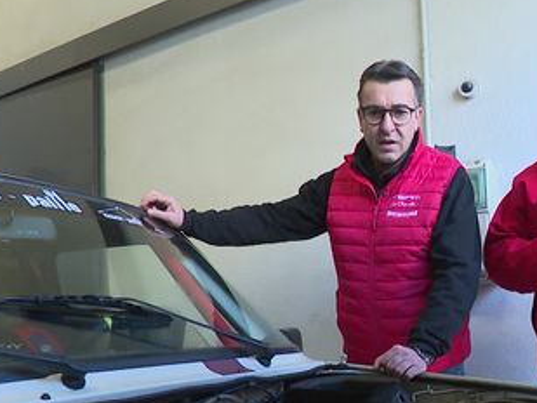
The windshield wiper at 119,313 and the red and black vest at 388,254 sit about 2.2 feet from each other.
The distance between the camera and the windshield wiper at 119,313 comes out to 5.0 feet.
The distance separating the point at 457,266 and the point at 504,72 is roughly 3.2 feet.
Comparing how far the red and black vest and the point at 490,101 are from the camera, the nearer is the red and black vest.
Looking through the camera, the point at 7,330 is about 4.5 feet away.
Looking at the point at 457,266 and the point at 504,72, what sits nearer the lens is the point at 457,266.
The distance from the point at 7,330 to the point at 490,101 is 5.6 feet.
